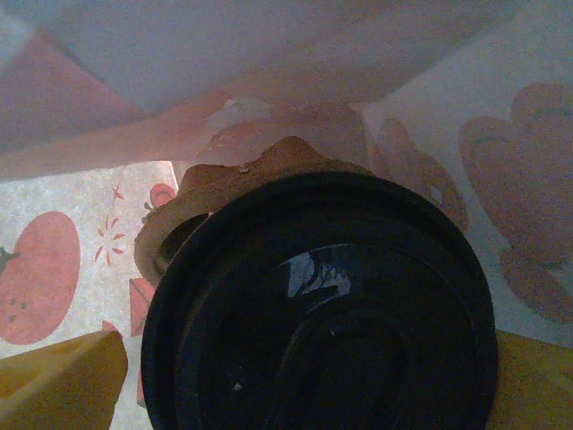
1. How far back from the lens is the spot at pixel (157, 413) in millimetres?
74 millimeters
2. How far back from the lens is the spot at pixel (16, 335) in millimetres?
97 millimeters
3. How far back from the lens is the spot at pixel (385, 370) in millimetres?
73 millimeters
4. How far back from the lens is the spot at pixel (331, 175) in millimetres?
75 millimeters
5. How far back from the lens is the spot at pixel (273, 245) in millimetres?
66 millimeters
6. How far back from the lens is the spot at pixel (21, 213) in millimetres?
99 millimeters
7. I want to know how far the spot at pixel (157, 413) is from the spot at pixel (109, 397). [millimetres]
23 millimeters
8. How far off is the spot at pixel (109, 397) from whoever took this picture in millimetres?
88 millimeters
